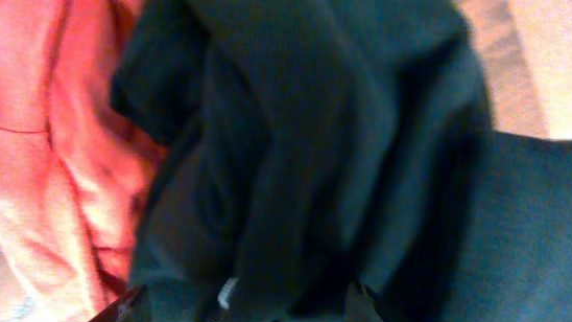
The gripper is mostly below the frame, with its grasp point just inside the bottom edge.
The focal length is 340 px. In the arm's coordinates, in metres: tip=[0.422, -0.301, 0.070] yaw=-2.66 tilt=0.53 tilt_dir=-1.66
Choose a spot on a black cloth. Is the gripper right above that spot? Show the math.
Black cloth: at (310, 99)
Where the gripper would land: (245, 311)
Error right in the image ≈ 0.011 m
Error up in the image ≈ 0.055 m
Image right, in the arm's axes = (cos(yaw), sin(yaw)) = (cos(-2.66), sin(-2.66)) = (-0.886, -0.463)
Image up, in the arm's axes = (-sin(yaw), cos(yaw)) = (0.463, -0.886)
Move = error right · image right + error up · image up = 0.011 · (-0.886, -0.463) + 0.055 · (0.463, -0.886) = (0.016, -0.054) m
Target = tip + move = (0.422, -0.301) + (0.016, -0.054) = (0.438, -0.355) m
Distance to move = √(0.016² + (-0.054)²) = 0.056 m
Lined up (within 0.02 m)? 0.056 ≥ 0.02, so no
